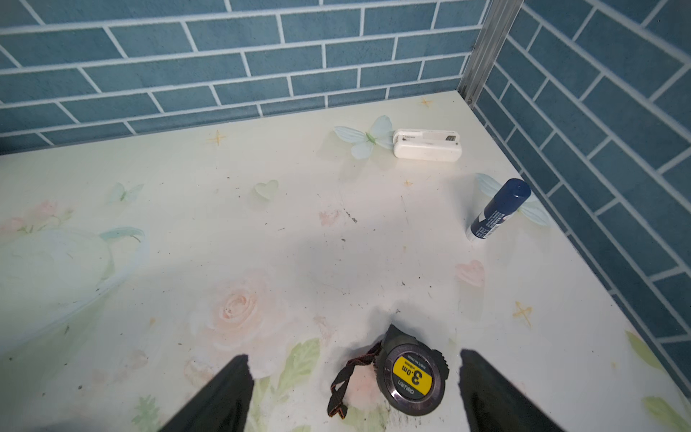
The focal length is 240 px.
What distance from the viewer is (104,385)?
236 mm

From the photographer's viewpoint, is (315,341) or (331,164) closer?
(315,341)

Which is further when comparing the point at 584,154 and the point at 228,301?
the point at 584,154

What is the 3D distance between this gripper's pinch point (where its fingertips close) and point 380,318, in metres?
0.191

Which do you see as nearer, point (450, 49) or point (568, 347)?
point (568, 347)

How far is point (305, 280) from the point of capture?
11.57 inches

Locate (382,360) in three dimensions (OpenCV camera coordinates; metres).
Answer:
(0.031, 0.117, 0.225)

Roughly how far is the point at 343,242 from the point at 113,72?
1.327 ft

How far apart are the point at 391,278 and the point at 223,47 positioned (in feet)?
1.301

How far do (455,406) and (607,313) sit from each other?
22.2 centimetres

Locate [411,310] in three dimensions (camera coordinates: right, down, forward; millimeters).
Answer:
(73, 93, 282)

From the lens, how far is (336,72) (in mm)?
439

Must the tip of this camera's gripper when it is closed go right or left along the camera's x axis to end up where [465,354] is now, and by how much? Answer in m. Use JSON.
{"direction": "right", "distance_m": 0.042}

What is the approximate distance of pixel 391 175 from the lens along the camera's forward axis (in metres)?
0.381

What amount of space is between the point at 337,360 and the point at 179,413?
8.12 inches

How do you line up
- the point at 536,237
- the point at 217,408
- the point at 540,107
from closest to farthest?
the point at 217,408 → the point at 536,237 → the point at 540,107

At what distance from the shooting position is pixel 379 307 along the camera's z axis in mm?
283

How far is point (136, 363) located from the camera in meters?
0.246

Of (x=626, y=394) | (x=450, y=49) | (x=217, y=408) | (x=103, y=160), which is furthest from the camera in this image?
(x=450, y=49)

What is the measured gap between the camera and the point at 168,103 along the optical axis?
40.2cm

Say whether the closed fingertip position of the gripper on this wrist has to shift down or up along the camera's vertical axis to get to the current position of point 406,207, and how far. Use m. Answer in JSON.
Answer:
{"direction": "up", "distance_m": 0.073}

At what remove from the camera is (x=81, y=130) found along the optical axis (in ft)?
1.310

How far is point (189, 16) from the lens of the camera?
32.4 cm

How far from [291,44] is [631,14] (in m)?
0.431

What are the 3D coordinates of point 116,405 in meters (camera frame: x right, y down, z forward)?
(-0.220, 0.159, 0.229)

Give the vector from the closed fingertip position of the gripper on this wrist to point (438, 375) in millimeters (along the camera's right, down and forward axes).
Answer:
(79, 75, 122)

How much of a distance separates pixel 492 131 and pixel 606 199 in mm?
235
